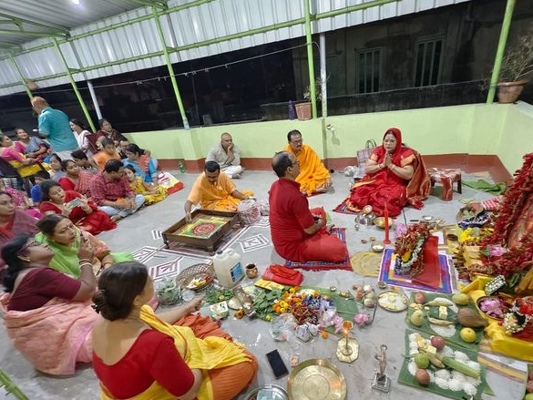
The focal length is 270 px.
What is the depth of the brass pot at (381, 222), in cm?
382.6
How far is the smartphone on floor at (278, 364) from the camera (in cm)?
214.3
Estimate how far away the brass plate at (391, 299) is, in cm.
257.4
